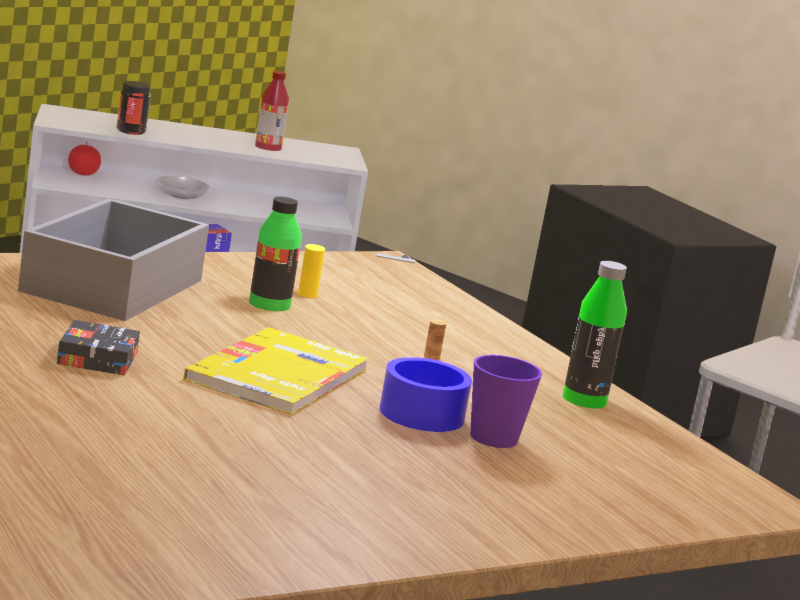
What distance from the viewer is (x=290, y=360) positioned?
192.4cm

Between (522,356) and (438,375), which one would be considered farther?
(522,356)

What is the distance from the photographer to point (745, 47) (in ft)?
16.580

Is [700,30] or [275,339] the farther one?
[700,30]

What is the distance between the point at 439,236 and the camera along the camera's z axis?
5.833 metres

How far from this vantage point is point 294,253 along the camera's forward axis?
2108 millimetres

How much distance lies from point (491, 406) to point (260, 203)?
7.517 ft

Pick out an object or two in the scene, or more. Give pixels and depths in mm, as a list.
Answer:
- bottle [276, 258]: 2100 mm

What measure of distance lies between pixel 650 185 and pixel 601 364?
341.3 centimetres

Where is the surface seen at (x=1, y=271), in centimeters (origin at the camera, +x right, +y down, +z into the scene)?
(-48.1, -3.4, 209.0)

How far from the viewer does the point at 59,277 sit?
2009mm

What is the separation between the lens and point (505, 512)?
1.662 meters

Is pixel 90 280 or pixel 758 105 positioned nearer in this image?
pixel 90 280

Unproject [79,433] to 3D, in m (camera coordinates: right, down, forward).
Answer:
(-0.309, 0.129, 1.669)

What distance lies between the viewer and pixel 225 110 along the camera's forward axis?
5975 millimetres

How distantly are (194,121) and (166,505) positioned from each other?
4419 mm

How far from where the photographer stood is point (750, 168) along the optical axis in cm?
509.7

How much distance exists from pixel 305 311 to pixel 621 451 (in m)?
0.473
